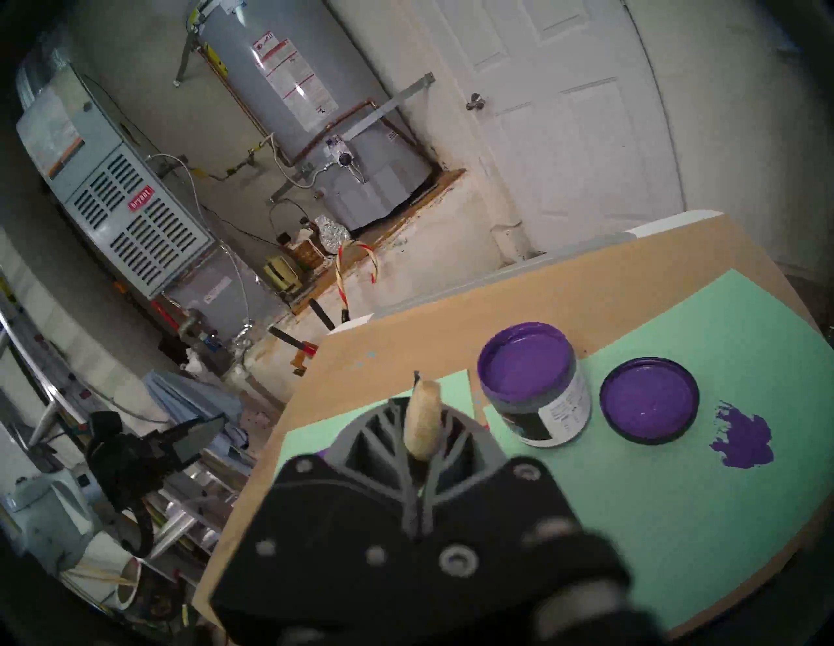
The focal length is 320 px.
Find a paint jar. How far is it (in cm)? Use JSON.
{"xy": [531, 377], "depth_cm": 22.5}
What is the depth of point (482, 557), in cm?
5.1
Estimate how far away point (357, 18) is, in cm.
131.4
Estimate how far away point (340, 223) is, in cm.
174.9
